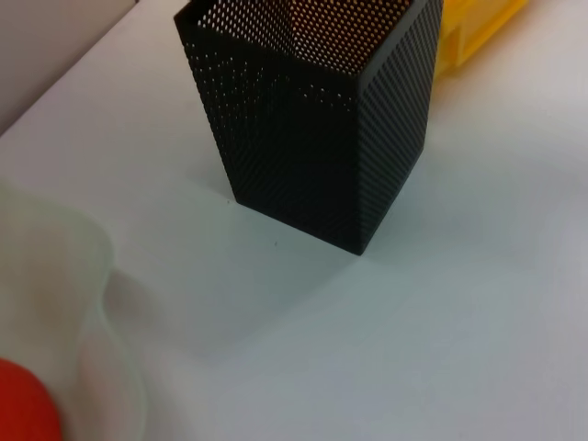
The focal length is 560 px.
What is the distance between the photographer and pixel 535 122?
0.937 feet

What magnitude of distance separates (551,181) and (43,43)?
11.38 inches

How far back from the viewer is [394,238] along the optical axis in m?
0.261

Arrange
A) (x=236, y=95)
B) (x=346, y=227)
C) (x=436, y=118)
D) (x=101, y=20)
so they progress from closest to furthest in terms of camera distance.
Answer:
(x=236, y=95)
(x=346, y=227)
(x=436, y=118)
(x=101, y=20)

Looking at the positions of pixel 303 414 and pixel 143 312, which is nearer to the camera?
pixel 303 414

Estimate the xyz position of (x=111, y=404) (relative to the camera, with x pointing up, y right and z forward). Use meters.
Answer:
(-0.075, -0.072, 0.232)

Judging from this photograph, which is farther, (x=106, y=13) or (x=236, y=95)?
(x=106, y=13)

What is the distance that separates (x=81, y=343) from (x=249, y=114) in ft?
0.412

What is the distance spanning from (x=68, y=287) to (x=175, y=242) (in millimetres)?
52

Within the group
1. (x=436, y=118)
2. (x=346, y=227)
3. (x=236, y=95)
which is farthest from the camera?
(x=436, y=118)

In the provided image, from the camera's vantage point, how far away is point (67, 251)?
262mm

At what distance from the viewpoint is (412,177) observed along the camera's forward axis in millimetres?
277

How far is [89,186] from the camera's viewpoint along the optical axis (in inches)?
11.84

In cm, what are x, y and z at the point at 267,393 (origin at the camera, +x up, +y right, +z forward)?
(-7.0, -0.8, 23.1)

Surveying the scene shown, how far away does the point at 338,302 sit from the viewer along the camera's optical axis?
9.75 inches

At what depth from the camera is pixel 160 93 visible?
0.332 m

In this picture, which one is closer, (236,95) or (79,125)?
(236,95)

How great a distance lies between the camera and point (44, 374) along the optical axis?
24.6cm

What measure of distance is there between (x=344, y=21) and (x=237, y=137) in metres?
0.070

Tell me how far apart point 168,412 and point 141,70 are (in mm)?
209

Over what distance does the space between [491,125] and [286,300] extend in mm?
140

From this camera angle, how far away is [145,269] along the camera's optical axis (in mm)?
269

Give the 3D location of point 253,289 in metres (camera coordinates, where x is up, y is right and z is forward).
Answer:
(-0.031, -0.016, 0.256)
